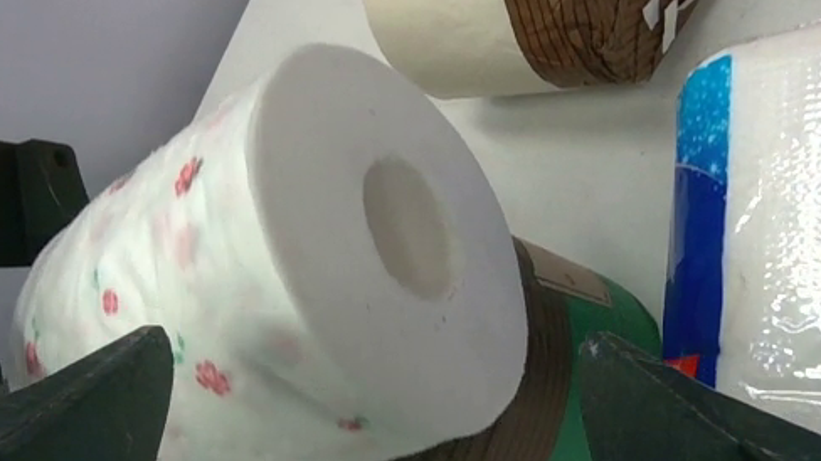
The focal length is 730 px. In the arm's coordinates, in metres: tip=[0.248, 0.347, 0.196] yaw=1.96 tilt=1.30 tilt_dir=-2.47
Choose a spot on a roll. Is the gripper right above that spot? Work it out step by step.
Roll: pixel (296, 239)
Where the gripper would land: (373, 344)
Error right in the image ≈ -0.004 m
Error up in the image ≈ 0.019 m
Image right, in the arm's axes = (cos(yaw), sin(yaw)) = (cos(1.96), sin(1.96)) = (-0.379, 0.925)
Image up, in the arm's axes = (-sin(yaw), cos(yaw)) = (-0.925, -0.379)
Move = error right × image right + error up × image up = -0.004 × (-0.379, 0.925) + 0.019 × (-0.925, -0.379) = (-0.016, -0.011) m
Target = tip + move = (0.248, 0.347) + (-0.016, -0.011) = (0.232, 0.336) m
Distance to move = √((-0.016)² + (-0.011)²) = 0.019 m
Lined up (within 0.02 m)? 0.019 < 0.02, so yes
